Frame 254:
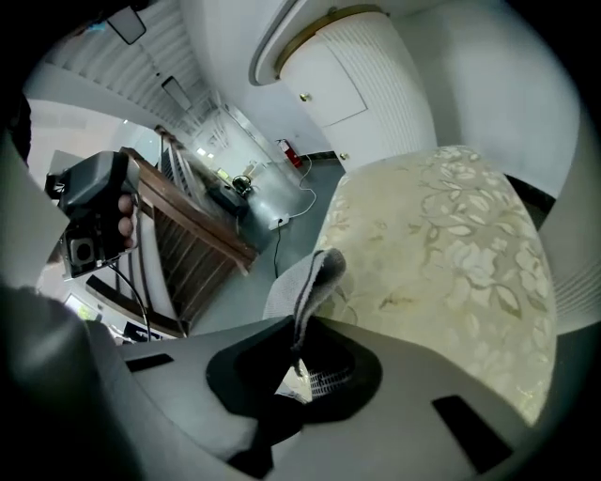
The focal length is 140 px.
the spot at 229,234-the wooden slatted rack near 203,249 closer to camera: The spot at 229,234.
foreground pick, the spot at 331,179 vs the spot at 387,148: The spot at 387,148.
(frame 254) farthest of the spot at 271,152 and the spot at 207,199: The spot at 271,152.
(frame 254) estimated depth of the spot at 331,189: 1.12 m.
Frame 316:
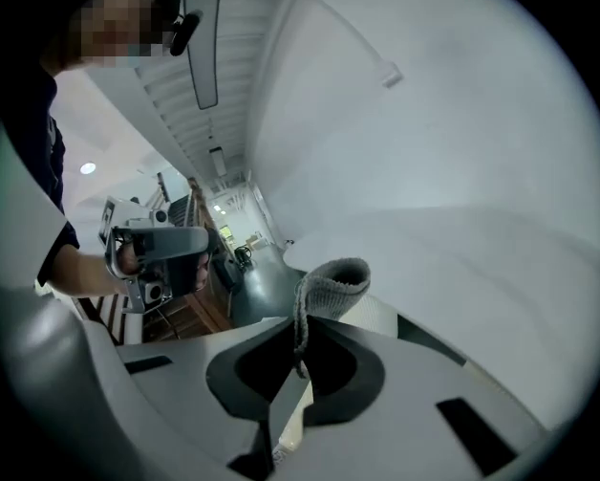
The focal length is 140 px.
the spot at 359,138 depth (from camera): 0.64 m.
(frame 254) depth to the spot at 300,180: 1.58 m.
